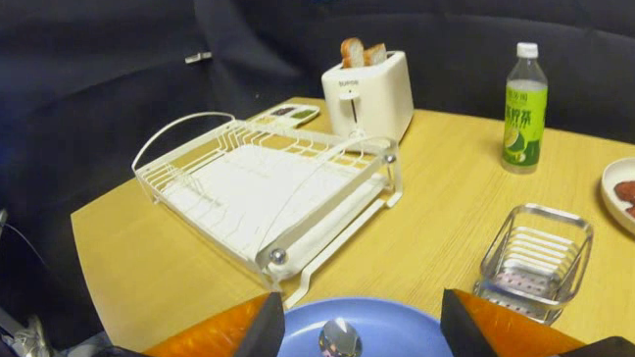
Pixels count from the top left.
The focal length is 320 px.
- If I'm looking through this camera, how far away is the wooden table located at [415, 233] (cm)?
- 37.1cm
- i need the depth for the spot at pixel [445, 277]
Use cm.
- 29.9cm
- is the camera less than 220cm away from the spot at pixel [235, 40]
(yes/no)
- yes
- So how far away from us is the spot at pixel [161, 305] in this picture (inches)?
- 13.6in
